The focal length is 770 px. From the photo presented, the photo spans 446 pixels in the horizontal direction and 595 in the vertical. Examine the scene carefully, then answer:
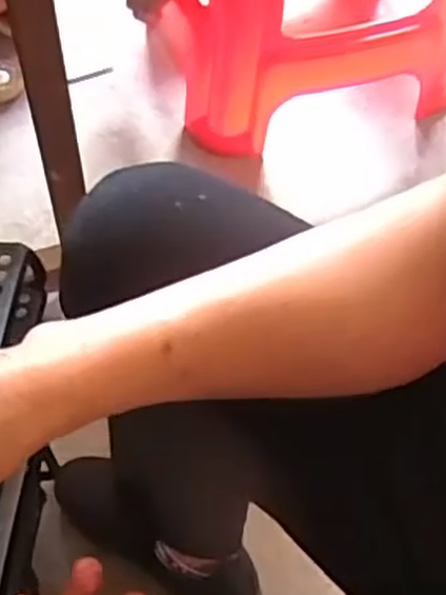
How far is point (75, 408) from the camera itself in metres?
0.31

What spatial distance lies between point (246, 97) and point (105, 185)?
684 millimetres

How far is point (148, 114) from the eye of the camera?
1.19 metres

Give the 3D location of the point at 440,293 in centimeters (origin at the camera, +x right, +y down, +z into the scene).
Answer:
(9.2, 0.0, 34.4)

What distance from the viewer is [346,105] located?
1128mm

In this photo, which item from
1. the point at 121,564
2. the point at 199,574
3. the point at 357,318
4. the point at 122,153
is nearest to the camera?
the point at 357,318

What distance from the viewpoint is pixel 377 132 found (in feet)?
3.89

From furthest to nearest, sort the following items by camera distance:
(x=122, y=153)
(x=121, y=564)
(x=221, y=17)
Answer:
1. (x=122, y=153)
2. (x=221, y=17)
3. (x=121, y=564)

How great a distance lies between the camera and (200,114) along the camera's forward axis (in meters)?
1.14

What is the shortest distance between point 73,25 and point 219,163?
393 mm

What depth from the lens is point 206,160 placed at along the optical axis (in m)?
1.18

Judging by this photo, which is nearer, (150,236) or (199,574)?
(150,236)

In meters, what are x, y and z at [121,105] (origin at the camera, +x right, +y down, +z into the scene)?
(-0.153, -0.276, 1.184)

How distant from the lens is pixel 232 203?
426 millimetres

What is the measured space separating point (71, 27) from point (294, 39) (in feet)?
1.59

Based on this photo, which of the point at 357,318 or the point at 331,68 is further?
the point at 331,68

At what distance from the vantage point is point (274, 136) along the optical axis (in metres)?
1.12

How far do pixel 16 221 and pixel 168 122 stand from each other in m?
0.28

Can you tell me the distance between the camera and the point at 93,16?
1.35 meters

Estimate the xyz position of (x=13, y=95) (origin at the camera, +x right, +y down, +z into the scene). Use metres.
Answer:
(-0.324, -0.303, 1.218)

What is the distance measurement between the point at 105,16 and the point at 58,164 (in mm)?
658

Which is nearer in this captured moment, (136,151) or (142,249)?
(142,249)

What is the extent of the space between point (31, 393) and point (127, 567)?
0.52 meters
